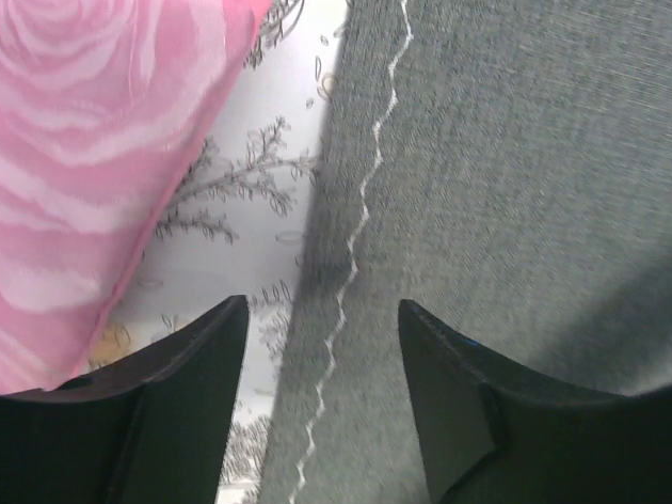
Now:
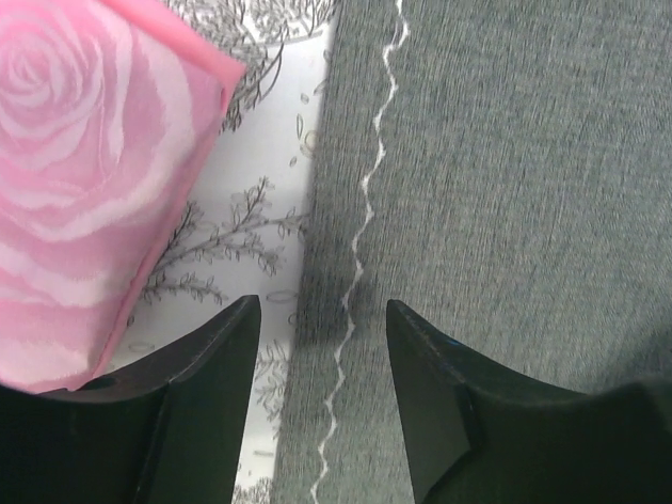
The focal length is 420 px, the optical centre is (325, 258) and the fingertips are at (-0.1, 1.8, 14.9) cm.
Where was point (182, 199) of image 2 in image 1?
[206, 130]
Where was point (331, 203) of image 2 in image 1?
[344, 146]
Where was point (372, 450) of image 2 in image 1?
[366, 390]
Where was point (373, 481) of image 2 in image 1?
[365, 419]
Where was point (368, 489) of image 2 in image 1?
[359, 427]
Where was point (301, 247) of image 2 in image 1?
[312, 189]
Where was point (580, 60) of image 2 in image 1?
[578, 23]
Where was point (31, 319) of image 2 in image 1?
[44, 246]
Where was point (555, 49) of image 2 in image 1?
[556, 13]
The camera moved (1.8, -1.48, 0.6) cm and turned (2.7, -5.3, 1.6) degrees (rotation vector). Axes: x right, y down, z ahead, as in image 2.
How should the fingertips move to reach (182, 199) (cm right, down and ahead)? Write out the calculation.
Match in image 1: (206, 130)
Lens distortion: small
Corrected for the turn = (206, 130) rotated by (-2.7, 5.3, -1.6) degrees = (245, 157)
Parallax in x = 245 - 182 = 63 px
Pixels from centre = 245 - 325 = -80 px
Depth = (focal length * move right - pixels from centre * move ahead) / parallax = (420 * 1.8 - (-80) * 0.6) / 63 = (756 - (-48)) / 63 = 804 / 63 = 12.8 cm
Right of the camera = (x - centre x) * depth / focal length = (182 - 325) * 12.8 / 420 = -4.4 cm
Down from the camera = (y - centre y) * depth / focal length = (199 - 258) * 12.8 / 420 = -1.8 cm
From the fingertips = (right, down, depth) - fingertips = (-4.4, -1.8, 12.8) - (-0.1, 1.8, 14.9) = (-4.3, -3.6, -2.1) cm
Between the fingers? no
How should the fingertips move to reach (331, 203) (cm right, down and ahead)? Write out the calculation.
Match in image 1: (344, 146)
Lens distortion: small
Corrected for the turn = (344, 146) rotated by (-2.7, 5.3, -1.6) degrees = (380, 165)
Parallax in x = 380 - 331 = 49 px
Pixels from centre = 380 - 325 = 55 px
Depth = (focal length * move right - pixels from centre * move ahead) / parallax = (420 * 1.8 - 55 * 0.6) / 49 = (756 - 33) / 49 = 723 / 49 = 14.8 cm
Right of the camera = (x - centre x) * depth / focal length = (331 - 325) * 14.8 / 420 = 0.2 cm
Down from the camera = (y - centre y) * depth / focal length = (203 - 258) * 14.8 / 420 = -1.9 cm
From the fingertips = (right, down, depth) - fingertips = (0.2, -1.9, 14.8) - (-0.1, 1.8, 14.9) = (0.3, -3.7, -0.1) cm
Between the fingers? no
